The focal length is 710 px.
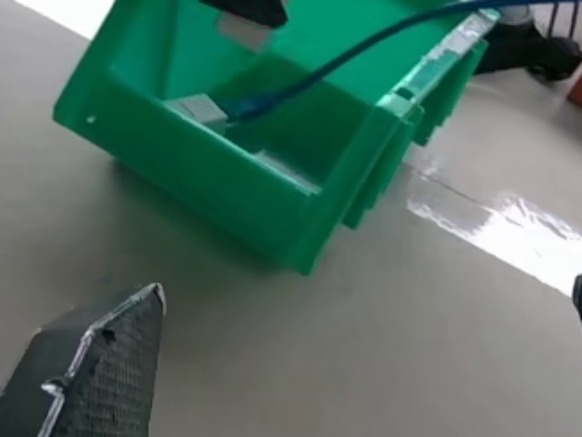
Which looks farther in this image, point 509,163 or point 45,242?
point 509,163

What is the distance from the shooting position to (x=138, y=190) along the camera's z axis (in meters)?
0.310

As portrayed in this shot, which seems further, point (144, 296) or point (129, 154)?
point (129, 154)

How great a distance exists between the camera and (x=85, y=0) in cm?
42.0

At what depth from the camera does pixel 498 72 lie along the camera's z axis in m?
0.523

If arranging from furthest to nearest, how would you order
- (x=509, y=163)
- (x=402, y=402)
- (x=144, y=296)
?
(x=509, y=163), (x=402, y=402), (x=144, y=296)

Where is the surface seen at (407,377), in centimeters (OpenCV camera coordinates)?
(4.5, 6.2, 27.2)

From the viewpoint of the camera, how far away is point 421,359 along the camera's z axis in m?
0.281

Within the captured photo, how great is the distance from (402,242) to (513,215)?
0.264 ft

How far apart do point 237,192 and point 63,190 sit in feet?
0.256

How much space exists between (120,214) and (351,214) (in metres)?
0.100

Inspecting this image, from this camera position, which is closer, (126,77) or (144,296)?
(144,296)

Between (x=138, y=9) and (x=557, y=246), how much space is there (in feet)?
0.780

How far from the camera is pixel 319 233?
0.888 ft

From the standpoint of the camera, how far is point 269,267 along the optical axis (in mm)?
297

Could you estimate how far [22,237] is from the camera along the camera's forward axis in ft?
0.899

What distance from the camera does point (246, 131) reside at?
0.360 metres

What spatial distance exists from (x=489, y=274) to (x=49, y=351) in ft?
0.933

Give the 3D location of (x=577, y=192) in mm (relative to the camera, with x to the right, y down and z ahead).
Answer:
(170, -15, 415)

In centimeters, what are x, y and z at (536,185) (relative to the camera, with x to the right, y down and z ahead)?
(14.2, -1.9, 40.7)

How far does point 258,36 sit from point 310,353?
4.91 inches

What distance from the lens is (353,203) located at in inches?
12.26

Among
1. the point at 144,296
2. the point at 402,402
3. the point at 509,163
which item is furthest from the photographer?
the point at 509,163
